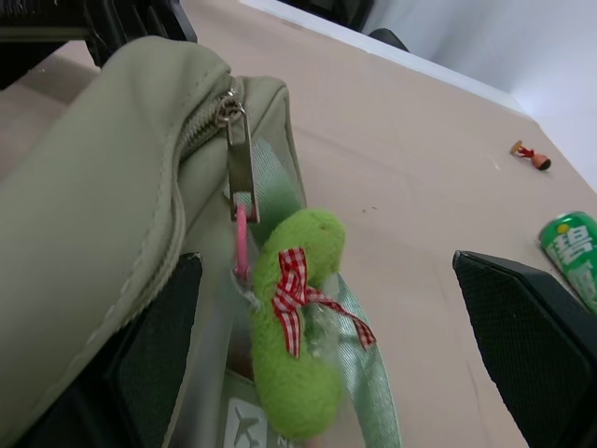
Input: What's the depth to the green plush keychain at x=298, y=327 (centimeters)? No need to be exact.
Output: That's 14 cm.
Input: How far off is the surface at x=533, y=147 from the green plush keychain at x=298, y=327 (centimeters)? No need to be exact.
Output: I'd say 69 cm.
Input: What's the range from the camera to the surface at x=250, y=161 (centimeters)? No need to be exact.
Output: Its depth is about 12 cm.
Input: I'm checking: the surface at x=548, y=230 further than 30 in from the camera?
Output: no
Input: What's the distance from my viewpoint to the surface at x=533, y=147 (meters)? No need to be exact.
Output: Its depth is about 0.65 m.
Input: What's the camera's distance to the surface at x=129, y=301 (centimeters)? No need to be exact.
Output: Roughly 6 cm.
